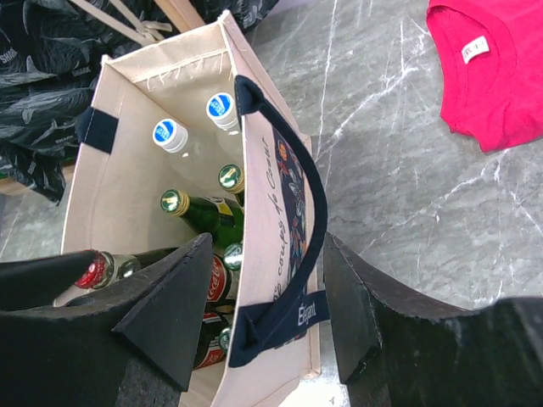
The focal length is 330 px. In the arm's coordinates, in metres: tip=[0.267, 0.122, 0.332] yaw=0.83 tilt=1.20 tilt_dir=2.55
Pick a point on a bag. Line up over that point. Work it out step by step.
Bag: pixel (166, 80)
Where the gripper would land: (364, 282)
Offset right in the image ≈ -0.158 m
Offset up in the image ≈ 0.193 m
Image right, in the arm's axes = (cos(yaw), sin(yaw)) = (cos(0.83), sin(0.83)) = (0.675, 0.738)
Image up, in the arm's axes = (-sin(yaw), cos(yaw)) = (-0.738, 0.675)
Move = offset right · image right + offset up · image up = -0.158 · (0.675, 0.738) + 0.193 · (-0.738, 0.675) = (-0.249, 0.014) m
Target = tip + move = (0.267, 0.122) + (-0.249, 0.014) = (0.018, 0.136) m
Length of the move = √((-0.249)² + 0.014²) = 0.249 m
Lined up to begin with (within 0.02 m)? 0.249 ≥ 0.02, so no
